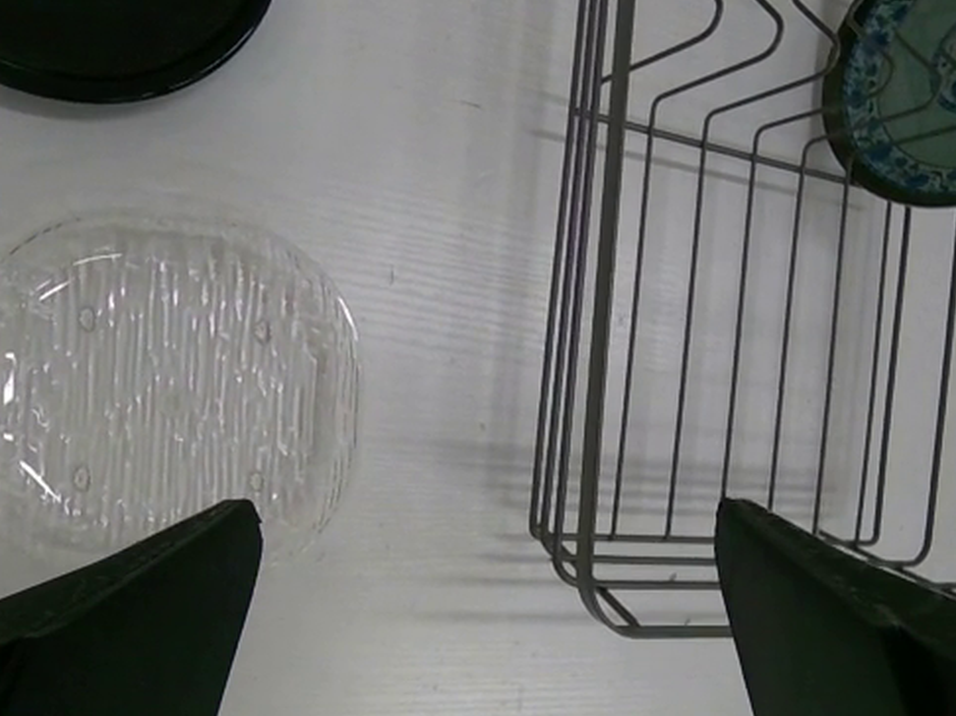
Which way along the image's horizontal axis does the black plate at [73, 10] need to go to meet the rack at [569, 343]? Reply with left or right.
right
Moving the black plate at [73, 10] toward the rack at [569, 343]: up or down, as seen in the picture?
down
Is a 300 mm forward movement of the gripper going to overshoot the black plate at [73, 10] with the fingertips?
yes
